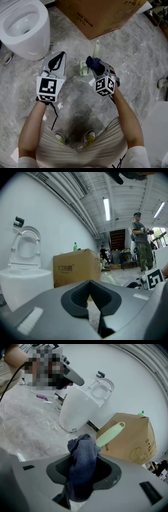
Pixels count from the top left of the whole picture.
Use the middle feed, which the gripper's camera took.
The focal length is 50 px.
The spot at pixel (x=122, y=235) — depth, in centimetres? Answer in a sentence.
From the viewpoint of this photo, the spot at pixel (x=122, y=235) is 309.3 centimetres away.
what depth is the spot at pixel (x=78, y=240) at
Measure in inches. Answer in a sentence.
Looking through the camera, the spot at pixel (x=78, y=240) is about 74.0 inches away.
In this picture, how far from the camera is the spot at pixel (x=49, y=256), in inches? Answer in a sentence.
The spot at pixel (x=49, y=256) appears at a camera distance of 34.7 inches.
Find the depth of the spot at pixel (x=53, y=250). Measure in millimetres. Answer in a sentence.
From the viewpoint of this photo, the spot at pixel (x=53, y=250) is 979 millimetres away.
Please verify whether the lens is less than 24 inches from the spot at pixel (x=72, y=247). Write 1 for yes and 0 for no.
0
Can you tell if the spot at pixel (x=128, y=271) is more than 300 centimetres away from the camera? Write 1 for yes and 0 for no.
0
